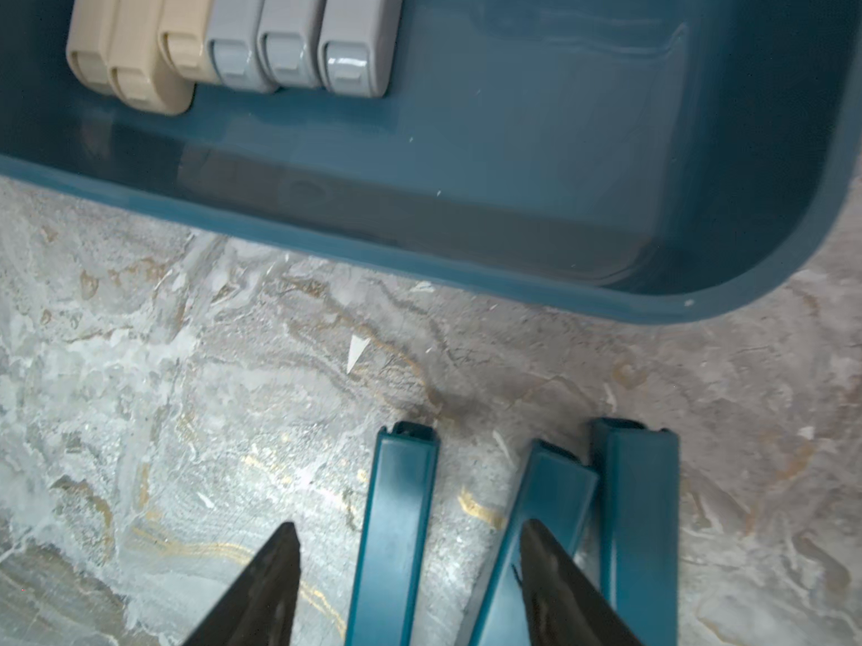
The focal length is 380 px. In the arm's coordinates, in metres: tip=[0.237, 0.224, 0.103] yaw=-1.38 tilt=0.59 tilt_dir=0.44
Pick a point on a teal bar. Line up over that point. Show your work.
Teal bar: at (405, 454)
Spot straight below the gripper: (439, 478)
Gap right in the image ≈ -0.015 m
Gap up in the image ≈ 0.009 m
Image right, in the arm's axes = (cos(yaw), sin(yaw)) = (cos(-1.38), sin(-1.38)) = (0.190, -0.982)
Image up, in the arm's axes = (-sin(yaw), cos(yaw)) = (0.982, 0.190)
Move = gap right · image right + gap up · image up = -0.015 · (0.190, -0.982) + 0.009 · (0.982, 0.190) = (0.006, 0.016) m
Goal = tip + move = (0.237, 0.224) + (0.006, 0.016) = (0.243, 0.240) m
Length of the move = √(0.006² + 0.016²) = 0.017 m
Lined up before the move (within 0.02 m)? 0.017 < 0.02, so yes
